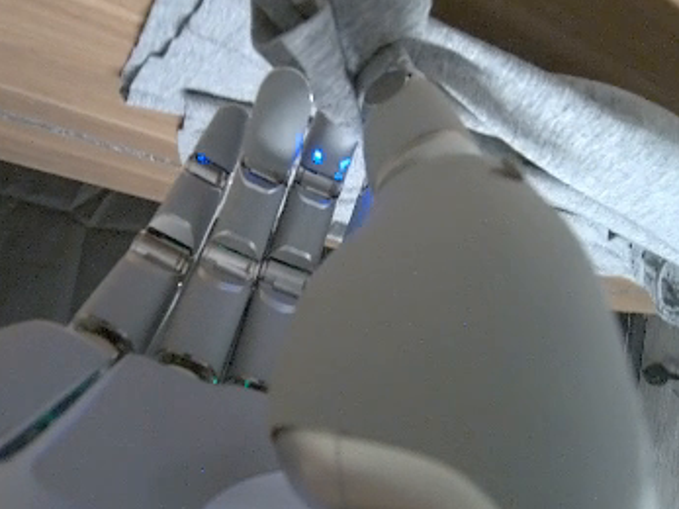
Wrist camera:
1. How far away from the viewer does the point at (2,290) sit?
23.6 inches
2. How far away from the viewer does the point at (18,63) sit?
11.3 inches
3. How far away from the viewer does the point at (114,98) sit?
12.5 inches
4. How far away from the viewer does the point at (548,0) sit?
6.8 inches
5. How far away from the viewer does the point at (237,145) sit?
4.8 inches
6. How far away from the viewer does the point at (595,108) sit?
6.2 inches
